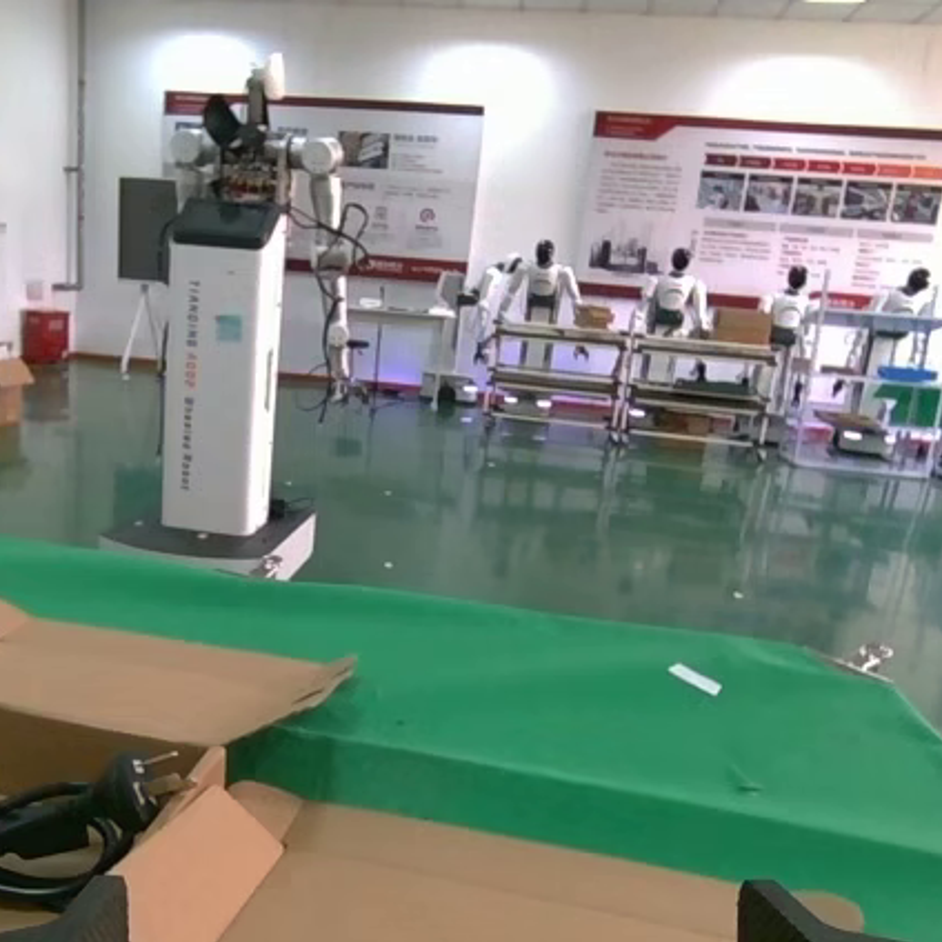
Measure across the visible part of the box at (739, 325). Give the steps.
True size ≈ 33.9 cm
Edges: (715, 323), (768, 329)
Apparent size = √((768 − 715)² + (329 − 323)²) = 53 px
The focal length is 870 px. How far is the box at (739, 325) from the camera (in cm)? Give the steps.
Distance from the camera = focal length × true size / apparent size = 870 × 33.9 / 53 = 556.5 cm
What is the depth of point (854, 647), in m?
2.910
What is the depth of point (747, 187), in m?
6.016
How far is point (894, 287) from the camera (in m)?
5.953
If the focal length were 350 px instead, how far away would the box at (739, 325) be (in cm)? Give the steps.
Distance from the camera = focal length × true size / apparent size = 350 × 33.9 / 53 = 223.9 cm
